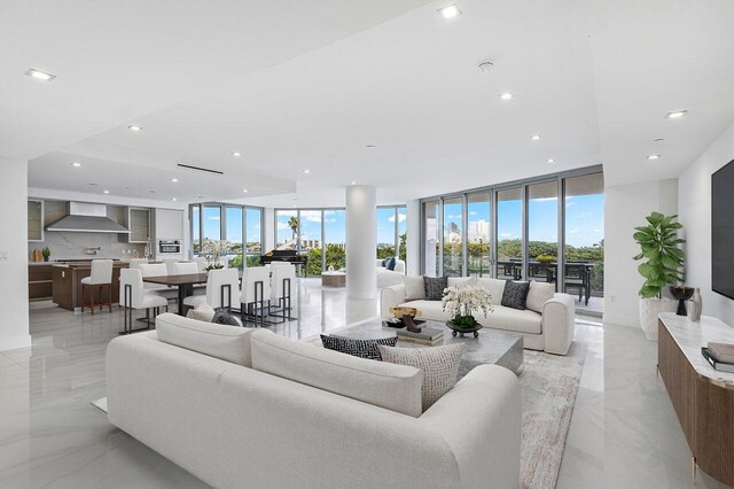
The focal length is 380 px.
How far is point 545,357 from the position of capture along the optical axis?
4.41 m

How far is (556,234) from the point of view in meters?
7.41

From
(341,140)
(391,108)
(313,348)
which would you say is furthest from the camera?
(341,140)

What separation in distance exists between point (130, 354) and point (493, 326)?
3.90m

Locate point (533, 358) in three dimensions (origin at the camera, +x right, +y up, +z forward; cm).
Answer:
(190, -130, 436)

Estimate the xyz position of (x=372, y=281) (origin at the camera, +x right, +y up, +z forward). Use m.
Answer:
(0.12, -0.88, 9.09)

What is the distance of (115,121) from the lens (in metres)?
3.29

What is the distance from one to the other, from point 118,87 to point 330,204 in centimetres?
1068

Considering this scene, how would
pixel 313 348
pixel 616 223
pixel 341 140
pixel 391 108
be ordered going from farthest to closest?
pixel 616 223 > pixel 341 140 > pixel 391 108 > pixel 313 348

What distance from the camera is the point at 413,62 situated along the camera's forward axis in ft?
9.43

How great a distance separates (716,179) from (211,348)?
430cm

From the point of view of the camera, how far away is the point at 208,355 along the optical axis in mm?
2236

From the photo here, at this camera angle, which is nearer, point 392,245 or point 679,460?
point 679,460

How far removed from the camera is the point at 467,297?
382cm

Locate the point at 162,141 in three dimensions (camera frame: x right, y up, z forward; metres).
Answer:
(-2.78, 1.39, 5.20)

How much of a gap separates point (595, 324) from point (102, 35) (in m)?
7.10

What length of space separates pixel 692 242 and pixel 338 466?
17.5ft

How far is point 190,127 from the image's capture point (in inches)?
180

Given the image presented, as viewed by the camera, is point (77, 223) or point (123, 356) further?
point (77, 223)

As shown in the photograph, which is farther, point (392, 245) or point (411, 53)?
point (392, 245)

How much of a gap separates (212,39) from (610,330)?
6.37 m

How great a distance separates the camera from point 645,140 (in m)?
3.71

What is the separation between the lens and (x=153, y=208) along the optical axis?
1028 centimetres
